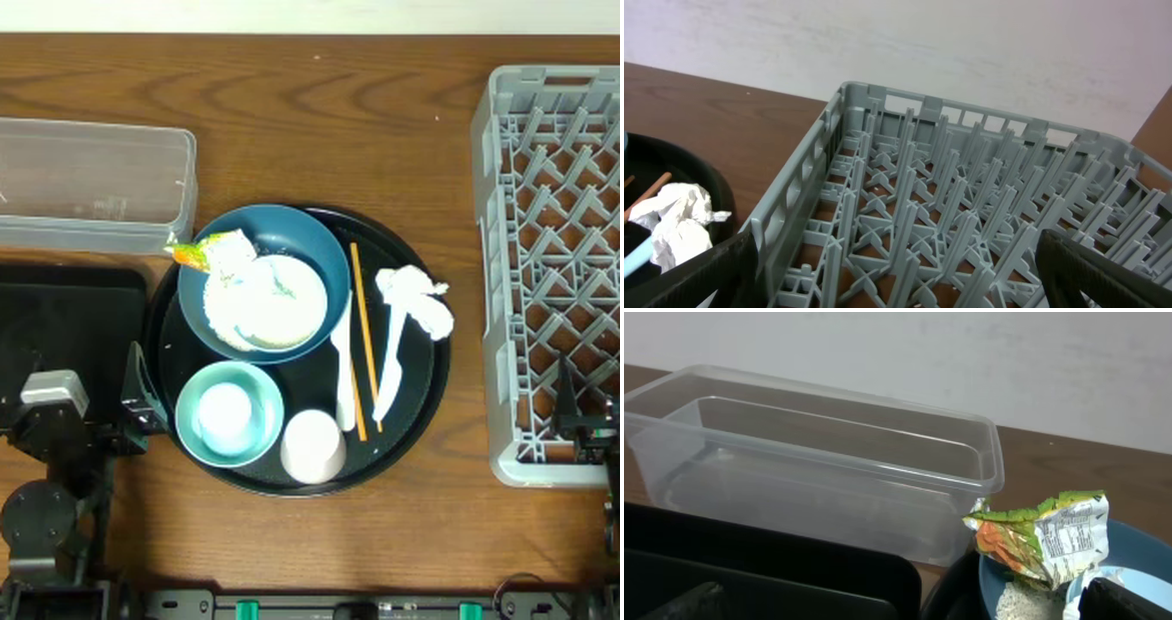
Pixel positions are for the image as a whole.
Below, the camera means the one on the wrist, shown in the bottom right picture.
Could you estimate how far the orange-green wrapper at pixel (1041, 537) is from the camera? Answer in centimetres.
Depth: 26.1cm.
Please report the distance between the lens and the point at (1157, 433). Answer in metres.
It's roughly 0.602m from the lens.
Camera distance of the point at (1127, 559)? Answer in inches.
13.0in.
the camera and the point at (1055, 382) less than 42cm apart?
No.
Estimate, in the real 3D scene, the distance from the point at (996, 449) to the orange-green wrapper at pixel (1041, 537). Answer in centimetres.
~9.0cm
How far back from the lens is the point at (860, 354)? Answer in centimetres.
Close to 59.5cm.
